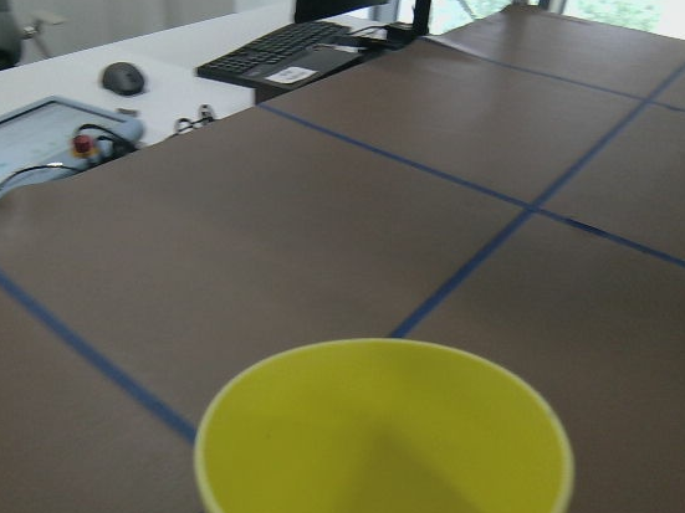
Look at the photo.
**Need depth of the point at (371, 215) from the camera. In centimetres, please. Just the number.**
55.4

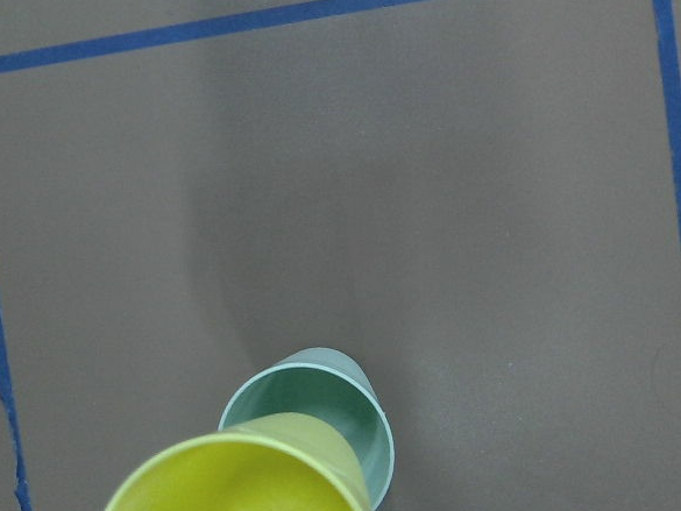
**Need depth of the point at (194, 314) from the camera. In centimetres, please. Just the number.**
31.3

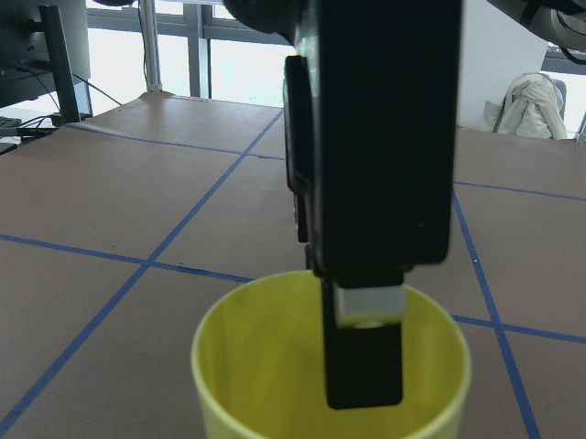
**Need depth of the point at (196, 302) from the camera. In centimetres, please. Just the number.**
45.4

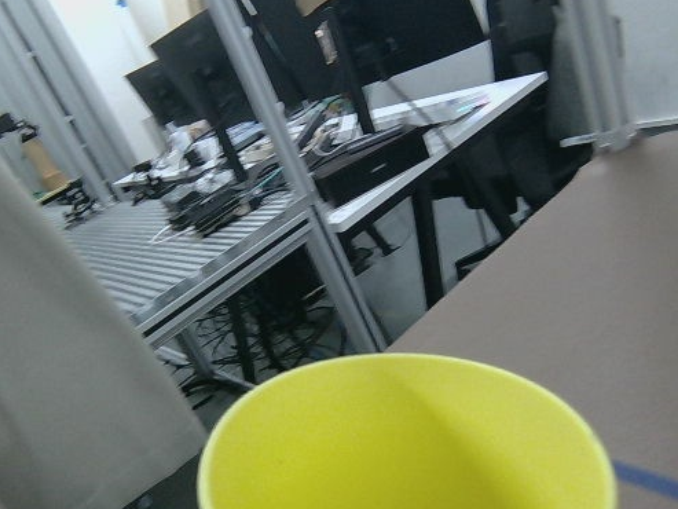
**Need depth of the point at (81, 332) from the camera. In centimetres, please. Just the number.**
89.0

